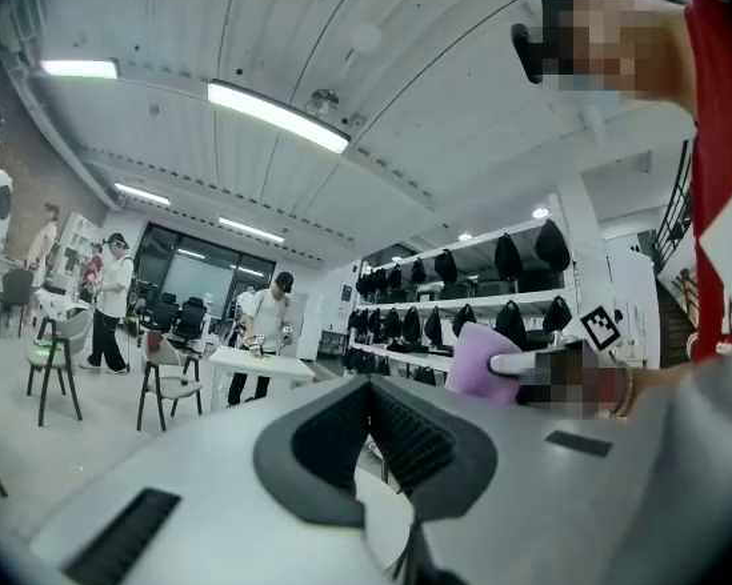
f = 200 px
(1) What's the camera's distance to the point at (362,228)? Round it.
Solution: 3.4 metres
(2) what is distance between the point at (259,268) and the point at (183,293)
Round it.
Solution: 1.9 metres
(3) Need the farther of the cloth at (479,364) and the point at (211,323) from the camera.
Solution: The point at (211,323)
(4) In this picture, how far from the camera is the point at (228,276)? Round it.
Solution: 4.3 metres
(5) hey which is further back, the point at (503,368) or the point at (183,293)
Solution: The point at (183,293)
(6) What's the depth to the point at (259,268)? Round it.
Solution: 4.5 metres
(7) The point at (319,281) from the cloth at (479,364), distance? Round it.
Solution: 4.9 metres
